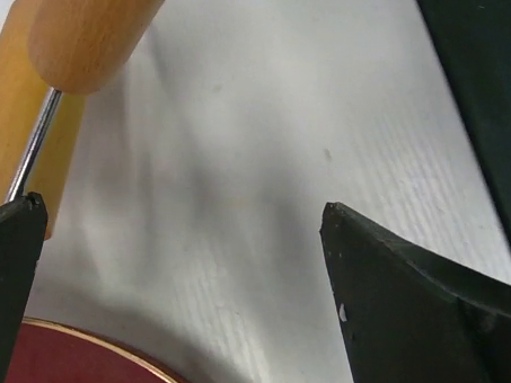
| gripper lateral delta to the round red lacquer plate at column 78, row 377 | 5.0 cm left |
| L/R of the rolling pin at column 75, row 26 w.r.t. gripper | left |
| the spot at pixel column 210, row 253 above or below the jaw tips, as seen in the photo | below |
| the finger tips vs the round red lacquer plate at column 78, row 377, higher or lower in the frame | higher |
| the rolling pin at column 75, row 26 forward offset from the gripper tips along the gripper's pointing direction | 1.6 cm |
